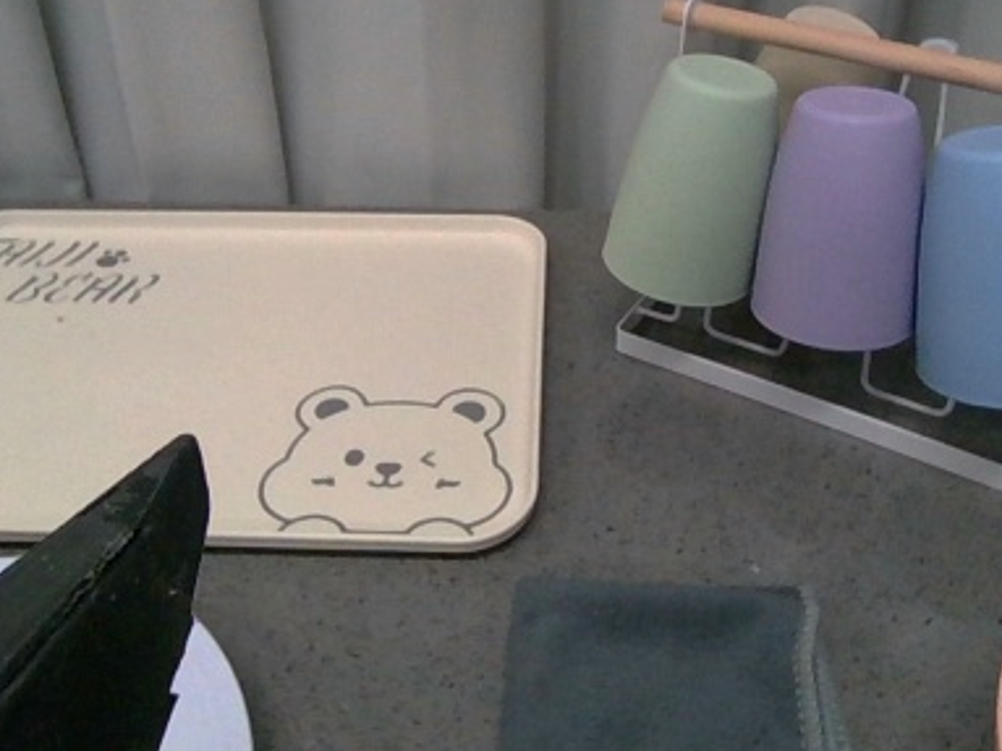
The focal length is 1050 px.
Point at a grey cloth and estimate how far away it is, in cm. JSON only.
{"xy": [668, 707], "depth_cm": 38.1}
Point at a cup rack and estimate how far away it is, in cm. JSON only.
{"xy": [872, 399], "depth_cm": 52.6}
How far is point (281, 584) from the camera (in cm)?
44.3
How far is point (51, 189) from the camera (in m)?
0.727
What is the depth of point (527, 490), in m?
0.482
